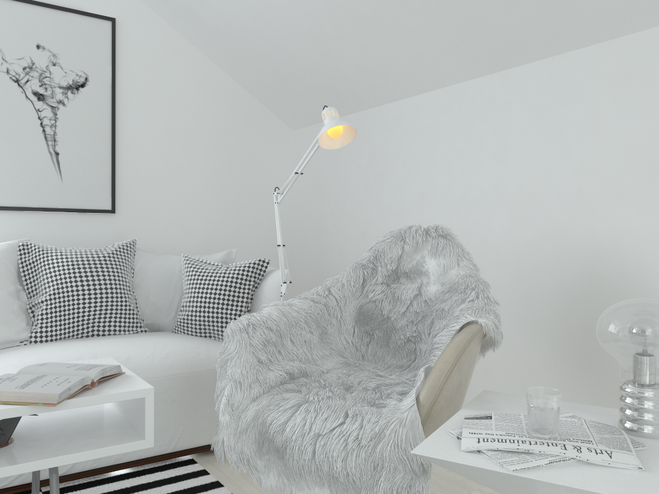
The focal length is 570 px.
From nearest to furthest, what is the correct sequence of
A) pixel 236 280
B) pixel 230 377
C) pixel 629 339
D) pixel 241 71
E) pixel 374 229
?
1. pixel 629 339
2. pixel 230 377
3. pixel 236 280
4. pixel 374 229
5. pixel 241 71

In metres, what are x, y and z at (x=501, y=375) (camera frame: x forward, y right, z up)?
(2.41, 0.73, -0.54)

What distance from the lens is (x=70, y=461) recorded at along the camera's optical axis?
4.63 feet

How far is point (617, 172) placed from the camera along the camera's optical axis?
78.7 inches

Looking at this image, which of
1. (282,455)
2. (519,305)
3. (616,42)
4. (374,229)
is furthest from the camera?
(374,229)

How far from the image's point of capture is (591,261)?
6.82 feet

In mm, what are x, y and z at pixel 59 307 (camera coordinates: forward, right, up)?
(2456, -1162, -259)

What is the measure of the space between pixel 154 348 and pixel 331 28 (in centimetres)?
165

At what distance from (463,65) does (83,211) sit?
2073 mm

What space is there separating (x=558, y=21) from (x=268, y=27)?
1.44m

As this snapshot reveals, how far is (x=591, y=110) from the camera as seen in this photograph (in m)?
2.08

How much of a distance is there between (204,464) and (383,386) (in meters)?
1.04

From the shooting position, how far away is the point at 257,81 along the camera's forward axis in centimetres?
344

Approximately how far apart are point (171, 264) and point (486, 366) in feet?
5.19

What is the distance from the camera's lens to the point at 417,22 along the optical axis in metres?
2.38

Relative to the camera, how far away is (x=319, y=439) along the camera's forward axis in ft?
4.65

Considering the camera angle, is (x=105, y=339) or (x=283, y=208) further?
(x=283, y=208)

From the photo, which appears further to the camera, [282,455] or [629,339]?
[282,455]

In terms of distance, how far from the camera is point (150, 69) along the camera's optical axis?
326cm

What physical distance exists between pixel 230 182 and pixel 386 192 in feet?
3.51

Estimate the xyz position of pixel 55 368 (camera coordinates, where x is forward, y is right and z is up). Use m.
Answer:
(1.56, -0.75, -0.33)

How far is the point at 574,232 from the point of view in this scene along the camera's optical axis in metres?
2.13

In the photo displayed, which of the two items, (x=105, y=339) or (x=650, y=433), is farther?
(x=105, y=339)
